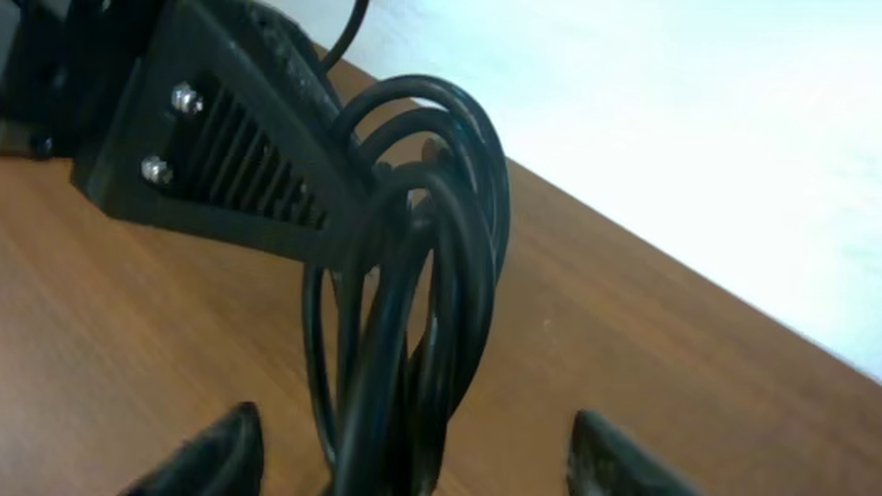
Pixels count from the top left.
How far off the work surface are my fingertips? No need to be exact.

About 36cm.

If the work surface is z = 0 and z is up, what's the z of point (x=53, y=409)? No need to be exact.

About 0cm.

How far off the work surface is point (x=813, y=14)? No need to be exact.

About 29cm.

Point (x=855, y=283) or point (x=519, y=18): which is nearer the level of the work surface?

Point (x=855, y=283).

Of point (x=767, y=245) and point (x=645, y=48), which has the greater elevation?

Point (x=645, y=48).

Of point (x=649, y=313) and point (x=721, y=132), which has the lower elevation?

Point (x=649, y=313).

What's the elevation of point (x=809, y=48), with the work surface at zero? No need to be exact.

About 27cm.

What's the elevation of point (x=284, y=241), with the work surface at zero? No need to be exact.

About 35cm.

